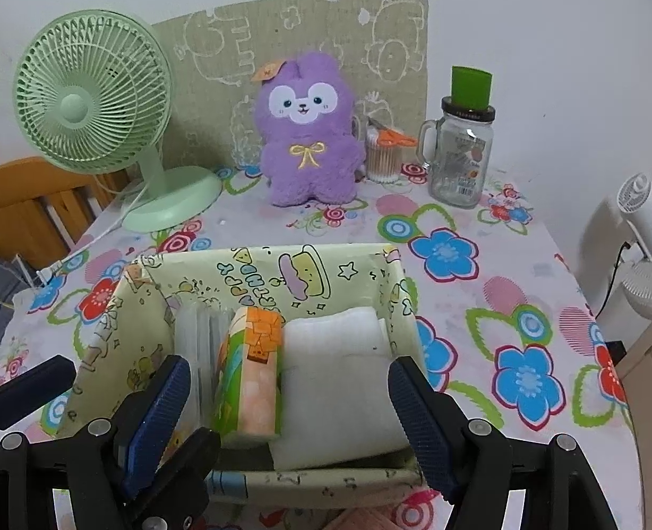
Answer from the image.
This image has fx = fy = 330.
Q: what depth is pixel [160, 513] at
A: 2.4 inches.
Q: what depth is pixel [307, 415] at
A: 5.8 inches.
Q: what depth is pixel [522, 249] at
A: 14.2 inches.
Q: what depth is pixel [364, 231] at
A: 15.4 inches.
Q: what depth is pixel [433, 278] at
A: 13.0 inches.
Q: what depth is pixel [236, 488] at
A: 4.3 inches.
